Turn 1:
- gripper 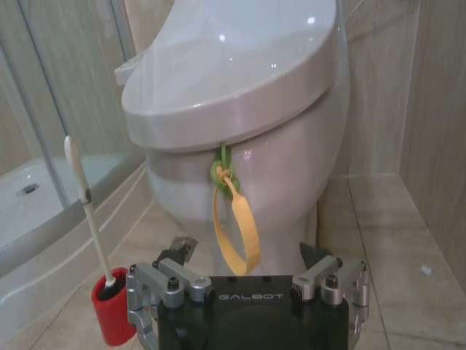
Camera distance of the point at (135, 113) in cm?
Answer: 27 centimetres
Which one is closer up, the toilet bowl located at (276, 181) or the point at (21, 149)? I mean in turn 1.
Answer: the toilet bowl located at (276, 181)
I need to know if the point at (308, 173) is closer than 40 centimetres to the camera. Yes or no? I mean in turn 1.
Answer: yes
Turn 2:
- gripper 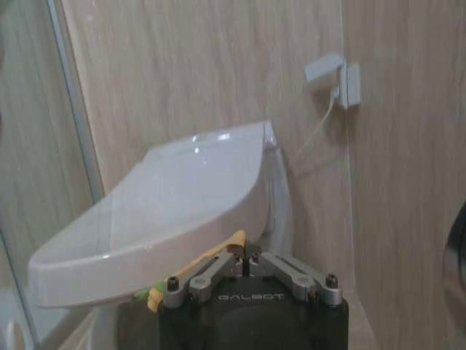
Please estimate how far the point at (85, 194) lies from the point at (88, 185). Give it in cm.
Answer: 3 centimetres
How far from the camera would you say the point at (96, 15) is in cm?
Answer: 94 centimetres
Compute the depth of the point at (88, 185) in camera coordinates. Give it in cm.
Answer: 106 centimetres
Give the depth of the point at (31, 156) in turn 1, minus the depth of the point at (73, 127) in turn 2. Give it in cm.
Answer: 38 centimetres
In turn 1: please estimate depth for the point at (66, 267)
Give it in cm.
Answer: 79 centimetres
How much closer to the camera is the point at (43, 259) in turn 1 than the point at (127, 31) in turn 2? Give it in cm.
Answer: 19 centimetres
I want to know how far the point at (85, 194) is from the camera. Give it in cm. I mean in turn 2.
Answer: 105 centimetres
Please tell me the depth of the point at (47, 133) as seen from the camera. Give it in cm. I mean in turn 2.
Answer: 91 centimetres
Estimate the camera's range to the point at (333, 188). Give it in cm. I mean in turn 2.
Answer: 89 centimetres
